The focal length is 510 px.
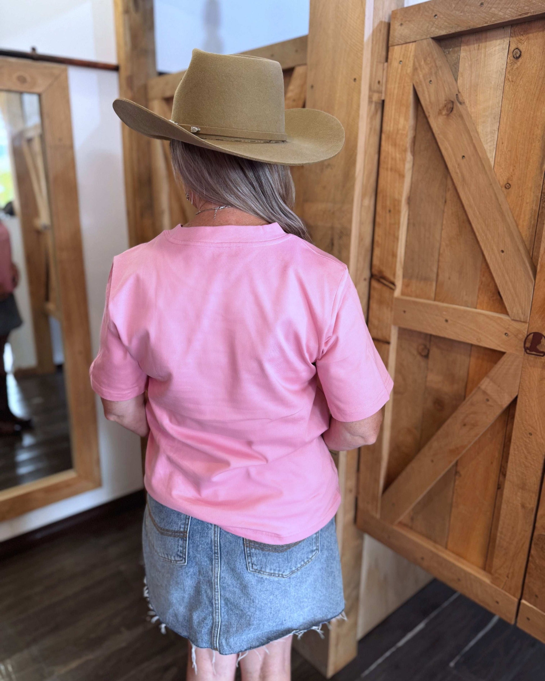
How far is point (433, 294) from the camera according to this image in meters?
1.36

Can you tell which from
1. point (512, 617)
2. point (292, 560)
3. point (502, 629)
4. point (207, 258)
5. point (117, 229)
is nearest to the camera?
point (207, 258)

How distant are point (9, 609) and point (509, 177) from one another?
226 centimetres

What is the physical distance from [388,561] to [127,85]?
2.14 m

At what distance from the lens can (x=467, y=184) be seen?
3.95 ft

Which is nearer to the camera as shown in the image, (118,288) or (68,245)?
(118,288)

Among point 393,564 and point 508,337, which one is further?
point 393,564

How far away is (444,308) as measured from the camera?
1307mm

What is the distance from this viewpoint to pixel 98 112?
2133 millimetres

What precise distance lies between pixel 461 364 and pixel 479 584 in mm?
598

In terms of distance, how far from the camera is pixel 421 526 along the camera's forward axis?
1.55 meters

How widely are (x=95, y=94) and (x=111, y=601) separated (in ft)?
6.74

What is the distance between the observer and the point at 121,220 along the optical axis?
2.32 meters

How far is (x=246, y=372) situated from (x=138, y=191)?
152 centimetres

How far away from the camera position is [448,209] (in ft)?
4.19

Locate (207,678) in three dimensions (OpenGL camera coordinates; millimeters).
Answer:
(-156, -812, -1232)

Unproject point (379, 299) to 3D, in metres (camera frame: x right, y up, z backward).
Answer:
(0.30, 0.12, -1.46)

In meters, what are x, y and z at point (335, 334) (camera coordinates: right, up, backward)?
(0.11, 0.01, -0.93)

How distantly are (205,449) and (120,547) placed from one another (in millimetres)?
1613

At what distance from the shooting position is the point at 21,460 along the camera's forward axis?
2.45 meters

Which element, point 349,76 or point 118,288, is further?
point 349,76

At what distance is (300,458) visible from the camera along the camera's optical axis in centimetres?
110

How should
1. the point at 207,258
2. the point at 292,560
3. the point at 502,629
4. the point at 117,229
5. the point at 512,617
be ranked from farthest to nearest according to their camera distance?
the point at 117,229 → the point at 502,629 → the point at 512,617 → the point at 292,560 → the point at 207,258
